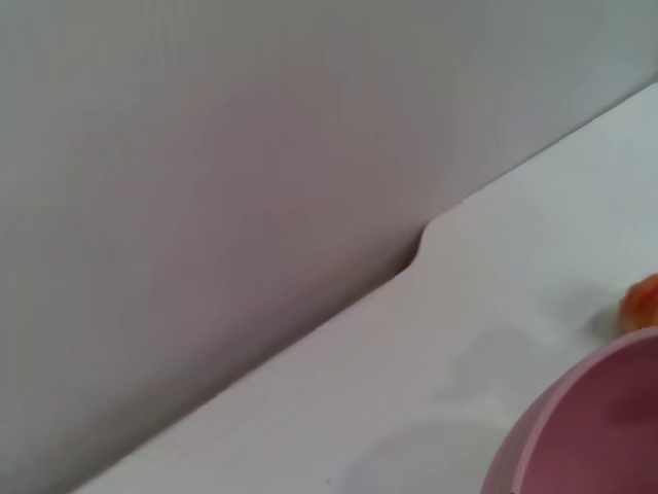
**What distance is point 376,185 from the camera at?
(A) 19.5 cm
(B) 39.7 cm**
(B)

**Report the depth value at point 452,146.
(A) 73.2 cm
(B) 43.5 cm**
(B)

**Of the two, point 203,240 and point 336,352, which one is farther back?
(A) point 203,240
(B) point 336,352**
(B)

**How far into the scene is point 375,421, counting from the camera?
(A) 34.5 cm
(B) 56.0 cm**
(A)

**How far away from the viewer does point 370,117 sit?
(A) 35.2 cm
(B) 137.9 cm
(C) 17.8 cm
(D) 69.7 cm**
(A)

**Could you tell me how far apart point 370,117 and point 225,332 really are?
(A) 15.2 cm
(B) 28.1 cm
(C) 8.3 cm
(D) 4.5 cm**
(A)

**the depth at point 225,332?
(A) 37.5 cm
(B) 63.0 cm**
(A)

